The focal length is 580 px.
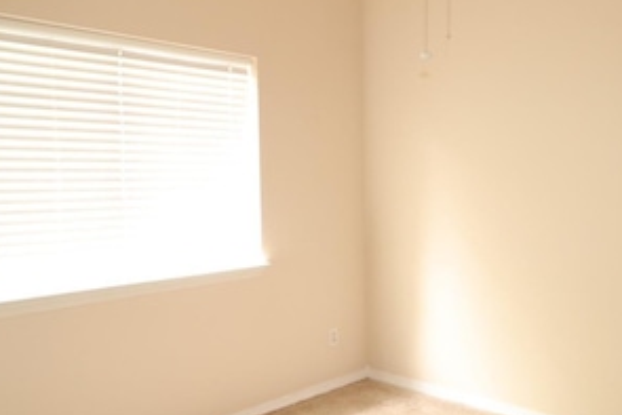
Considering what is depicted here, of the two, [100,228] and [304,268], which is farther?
[304,268]

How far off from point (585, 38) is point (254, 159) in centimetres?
190

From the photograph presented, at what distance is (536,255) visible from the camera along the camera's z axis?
2.95m

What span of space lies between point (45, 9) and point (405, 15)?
6.32ft

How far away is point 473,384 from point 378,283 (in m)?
0.93

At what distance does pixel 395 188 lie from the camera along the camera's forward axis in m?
3.69

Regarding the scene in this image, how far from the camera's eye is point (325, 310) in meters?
3.76

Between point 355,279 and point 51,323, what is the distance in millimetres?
1828

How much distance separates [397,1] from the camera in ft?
11.8

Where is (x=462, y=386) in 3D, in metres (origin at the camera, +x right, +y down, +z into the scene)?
(0.93, 1.09, 3.37)

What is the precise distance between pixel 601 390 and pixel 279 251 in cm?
195

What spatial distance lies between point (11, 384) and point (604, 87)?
9.71 feet

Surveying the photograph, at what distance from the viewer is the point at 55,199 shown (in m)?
2.79

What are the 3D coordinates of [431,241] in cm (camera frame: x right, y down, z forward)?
(76, 21, 349)

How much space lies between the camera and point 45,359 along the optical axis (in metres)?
2.73

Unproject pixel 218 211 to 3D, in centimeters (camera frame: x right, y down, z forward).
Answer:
(-48, 3, 337)

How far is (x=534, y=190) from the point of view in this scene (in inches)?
116

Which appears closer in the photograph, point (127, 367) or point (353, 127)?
point (127, 367)

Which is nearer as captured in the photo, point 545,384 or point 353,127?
point 545,384

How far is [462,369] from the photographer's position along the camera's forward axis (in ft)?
11.0

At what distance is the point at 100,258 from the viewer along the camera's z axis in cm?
295
